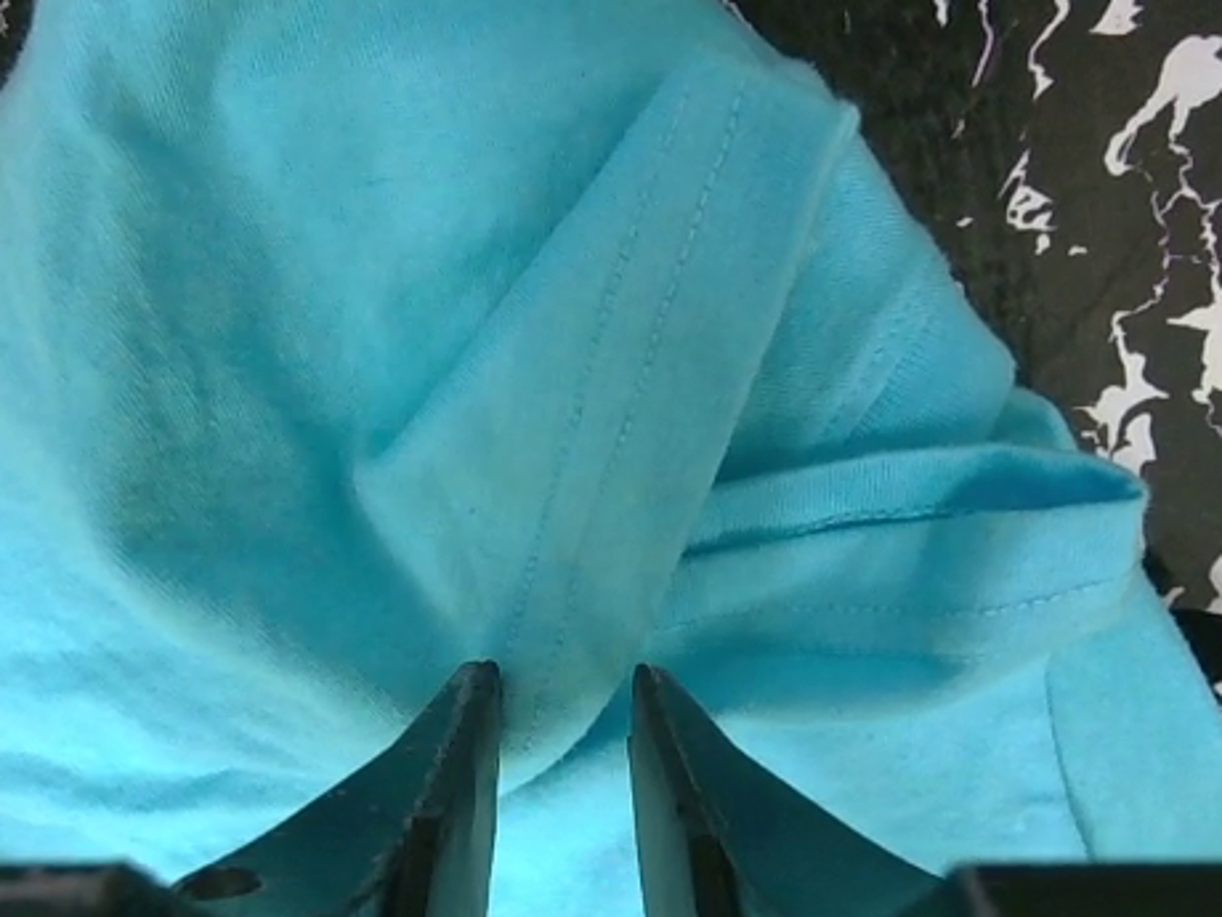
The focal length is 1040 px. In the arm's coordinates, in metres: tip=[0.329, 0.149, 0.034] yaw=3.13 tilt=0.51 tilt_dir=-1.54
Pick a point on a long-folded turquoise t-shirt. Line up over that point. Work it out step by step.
Long-folded turquoise t-shirt: pixel (394, 299)
Going straight down, the gripper lands at: (562, 677)
Error right in the picture ≈ -0.022 m
Error up in the picture ≈ 0.054 m
Picture right, in the arm's axes = (cos(yaw), sin(yaw)) = (cos(3.13), sin(3.13)) = (-1.000, 0.012)
Picture up, in the arm's axes = (-sin(yaw), cos(yaw)) = (-0.012, -1.000)
Move = error right × picture right + error up × picture up = -0.022 × (-1.000, 0.012) + 0.054 × (-0.012, -1.000) = (0.021, -0.054) m
Target = tip + move = (0.329, 0.149) + (0.021, -0.054) = (0.350, 0.095) m
Distance to move = √(0.021² + (-0.054)²) = 0.058 m
Already lined up (within 0.02 m)? 0.058 ≥ 0.02, so no
